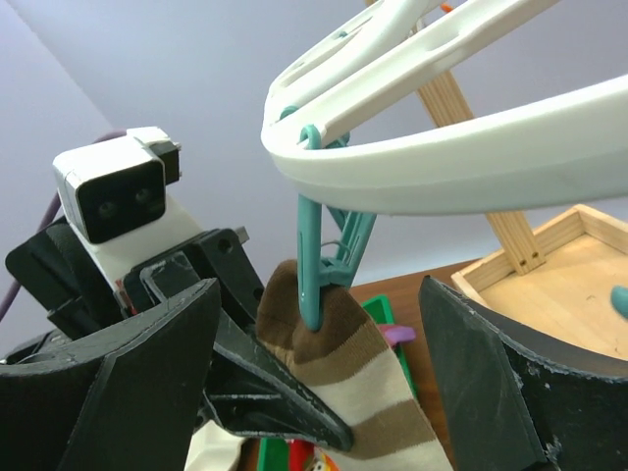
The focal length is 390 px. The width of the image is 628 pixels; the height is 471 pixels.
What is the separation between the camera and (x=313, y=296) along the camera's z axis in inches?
5.62

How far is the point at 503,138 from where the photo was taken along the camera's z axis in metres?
0.06

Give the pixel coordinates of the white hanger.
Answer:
(471,166)

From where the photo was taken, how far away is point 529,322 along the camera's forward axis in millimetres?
549

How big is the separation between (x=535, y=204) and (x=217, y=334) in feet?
0.50

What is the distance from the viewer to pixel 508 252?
611 millimetres

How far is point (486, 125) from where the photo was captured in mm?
65

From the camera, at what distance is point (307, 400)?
0.547 feet

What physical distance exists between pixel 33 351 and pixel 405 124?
0.60 metres

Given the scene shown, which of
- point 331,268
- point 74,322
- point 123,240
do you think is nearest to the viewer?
point 331,268

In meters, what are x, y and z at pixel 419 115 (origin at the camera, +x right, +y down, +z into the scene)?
(0.165, -0.214, 0.651)

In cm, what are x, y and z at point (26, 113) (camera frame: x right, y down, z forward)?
(-59.7, -25.9, 76.9)

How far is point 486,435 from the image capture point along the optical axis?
0.09 metres

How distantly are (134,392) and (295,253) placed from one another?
0.86 metres

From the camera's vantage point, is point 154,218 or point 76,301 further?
point 76,301

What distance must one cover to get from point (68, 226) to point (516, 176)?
0.24m

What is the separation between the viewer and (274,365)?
0.17 meters

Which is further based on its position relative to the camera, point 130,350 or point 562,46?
point 562,46
